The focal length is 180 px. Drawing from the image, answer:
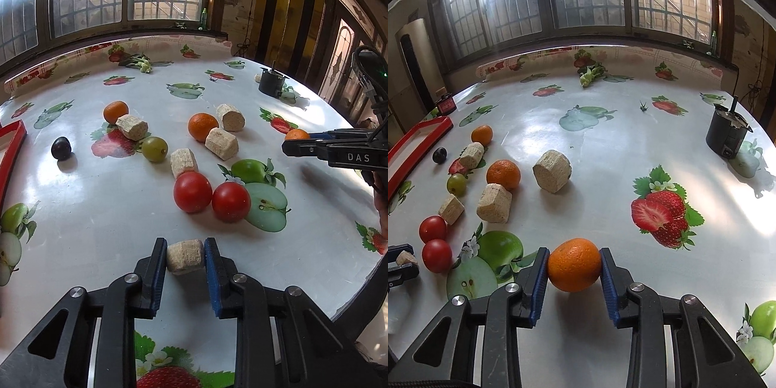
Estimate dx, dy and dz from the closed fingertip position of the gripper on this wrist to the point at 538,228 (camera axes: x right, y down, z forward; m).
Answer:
(-0.033, -0.014, 0.029)

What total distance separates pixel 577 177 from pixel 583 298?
0.12 m

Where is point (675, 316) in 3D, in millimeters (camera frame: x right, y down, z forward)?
(42, 53, 60)

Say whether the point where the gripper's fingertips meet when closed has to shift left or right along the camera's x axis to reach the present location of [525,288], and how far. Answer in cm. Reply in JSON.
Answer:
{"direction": "left", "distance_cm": 2.1}

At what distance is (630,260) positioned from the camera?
0.13 meters

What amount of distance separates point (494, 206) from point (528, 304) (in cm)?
10.3

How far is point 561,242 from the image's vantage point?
14.7 cm

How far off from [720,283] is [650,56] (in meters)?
0.61

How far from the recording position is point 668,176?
0.19 m

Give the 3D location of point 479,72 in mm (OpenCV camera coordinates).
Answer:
(-378, -473, 506)

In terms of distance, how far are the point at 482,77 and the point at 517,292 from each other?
2.497 feet

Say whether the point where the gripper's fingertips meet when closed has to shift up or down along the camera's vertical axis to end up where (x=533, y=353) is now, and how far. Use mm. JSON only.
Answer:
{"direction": "down", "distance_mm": 67}

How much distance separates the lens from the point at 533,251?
0.14 metres

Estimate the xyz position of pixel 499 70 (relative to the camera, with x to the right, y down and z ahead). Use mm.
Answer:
(-295, -463, 517)

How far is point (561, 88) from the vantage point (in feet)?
1.24

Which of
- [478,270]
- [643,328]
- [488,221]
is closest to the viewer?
[643,328]

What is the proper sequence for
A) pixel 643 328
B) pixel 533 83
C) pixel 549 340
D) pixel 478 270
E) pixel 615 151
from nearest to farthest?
pixel 643 328 < pixel 549 340 < pixel 478 270 < pixel 615 151 < pixel 533 83

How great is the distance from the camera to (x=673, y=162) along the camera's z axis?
0.20 metres

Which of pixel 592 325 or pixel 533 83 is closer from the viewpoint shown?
pixel 592 325

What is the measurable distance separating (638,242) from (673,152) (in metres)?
0.14

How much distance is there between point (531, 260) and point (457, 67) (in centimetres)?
226.8

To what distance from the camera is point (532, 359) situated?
0.283ft

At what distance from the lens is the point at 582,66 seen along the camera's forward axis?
0.50 metres

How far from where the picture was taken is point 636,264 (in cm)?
13.0

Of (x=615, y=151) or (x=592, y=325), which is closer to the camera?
(x=592, y=325)

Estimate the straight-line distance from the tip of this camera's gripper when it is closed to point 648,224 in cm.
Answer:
7.1

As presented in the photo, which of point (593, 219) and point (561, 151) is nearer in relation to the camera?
point (593, 219)
